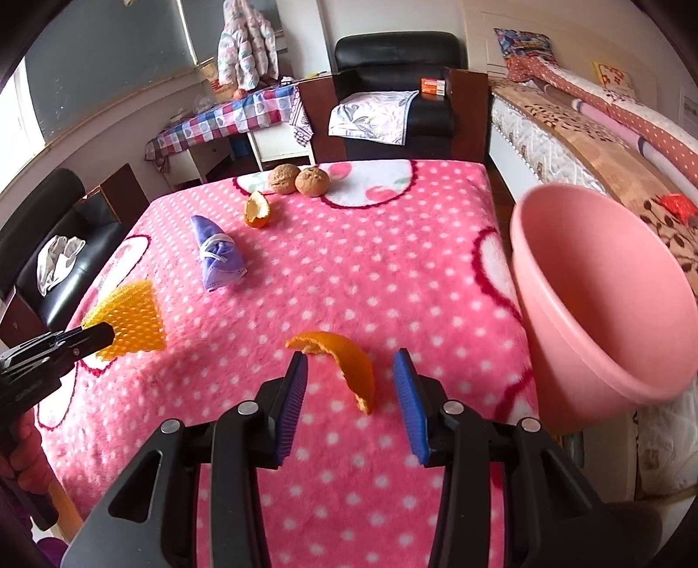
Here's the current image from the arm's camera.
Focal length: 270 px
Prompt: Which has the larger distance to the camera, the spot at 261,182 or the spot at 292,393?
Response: spot at 261,182

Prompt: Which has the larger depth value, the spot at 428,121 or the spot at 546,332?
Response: spot at 428,121

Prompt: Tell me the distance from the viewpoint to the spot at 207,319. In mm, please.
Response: 195

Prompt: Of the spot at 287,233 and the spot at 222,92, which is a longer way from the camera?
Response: spot at 222,92

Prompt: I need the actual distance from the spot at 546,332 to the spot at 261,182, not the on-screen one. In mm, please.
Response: 340

